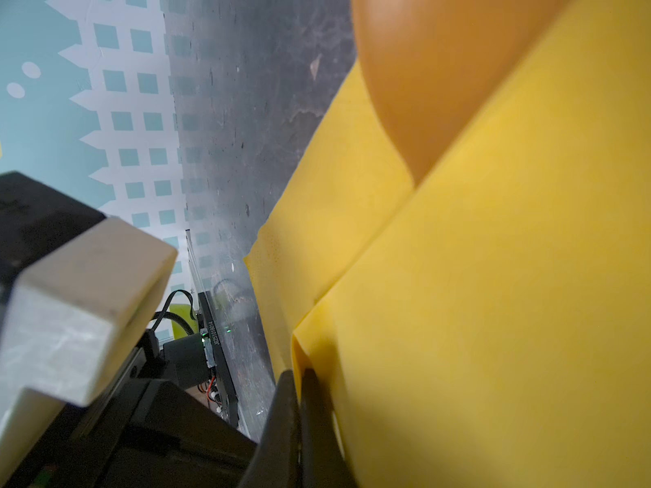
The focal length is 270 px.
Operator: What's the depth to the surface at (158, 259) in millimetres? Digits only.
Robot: 68
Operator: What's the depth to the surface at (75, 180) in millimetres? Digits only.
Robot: 447
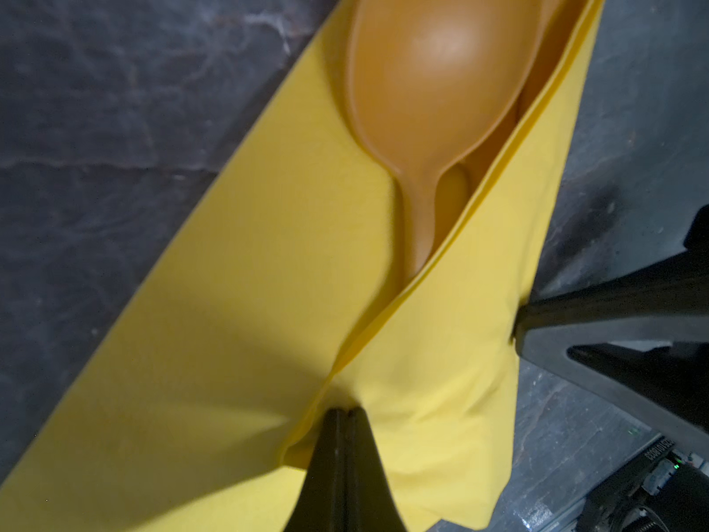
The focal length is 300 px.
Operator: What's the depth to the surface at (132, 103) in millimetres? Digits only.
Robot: 49
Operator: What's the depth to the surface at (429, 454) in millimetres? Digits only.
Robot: 114
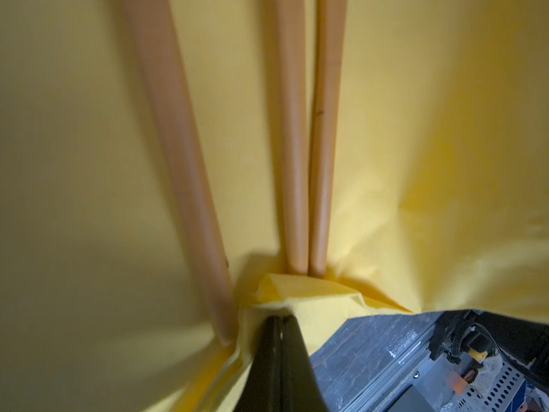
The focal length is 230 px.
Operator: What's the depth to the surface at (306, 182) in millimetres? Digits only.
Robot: 74
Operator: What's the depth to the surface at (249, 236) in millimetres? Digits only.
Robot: 74
